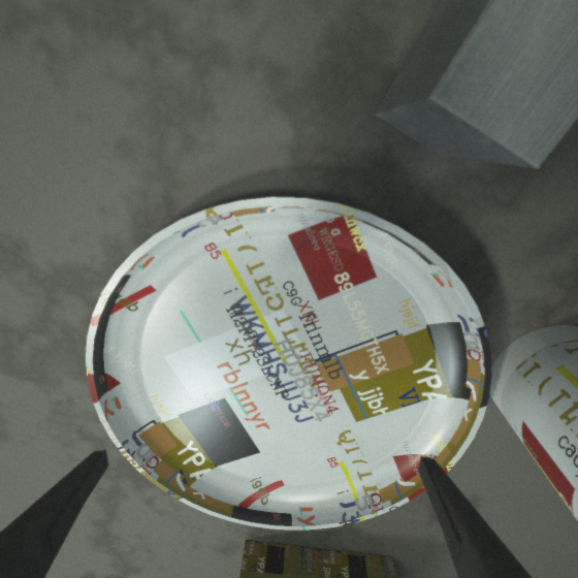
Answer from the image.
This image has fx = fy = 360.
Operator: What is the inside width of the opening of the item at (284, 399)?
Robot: 0.206 meters.
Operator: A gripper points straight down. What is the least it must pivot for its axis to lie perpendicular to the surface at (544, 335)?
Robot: 90°.
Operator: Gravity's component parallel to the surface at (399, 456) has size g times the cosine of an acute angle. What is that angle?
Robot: 66°.
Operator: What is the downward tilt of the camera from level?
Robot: 67°.
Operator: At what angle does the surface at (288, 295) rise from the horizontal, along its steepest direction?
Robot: 0°.
